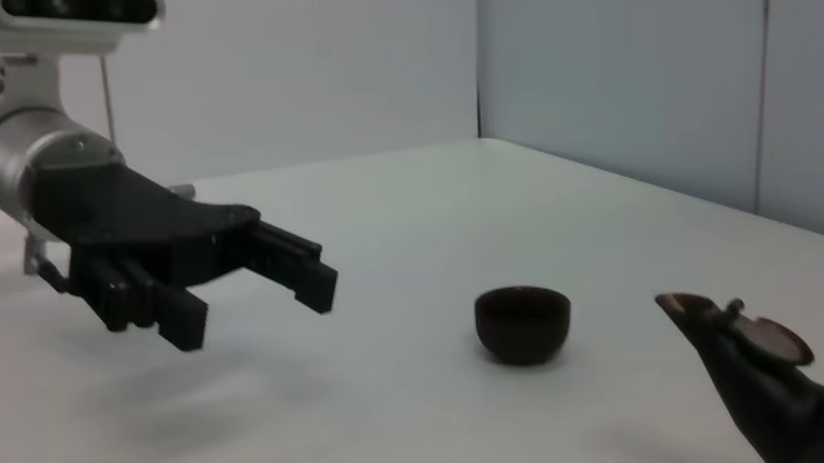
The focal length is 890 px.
How far is the teacup from me, looking through this camera? Roughly is fine. Tell me briefly.
=> Maybe 44cm.
For a 2.6cm opening, is the teacup narrow enough? Write 1 for yes and 0 for no.
=> 0
Quick one: depth of the spout? Roughly is fine. Tell me briefly.
=> I'd estimate 30cm.
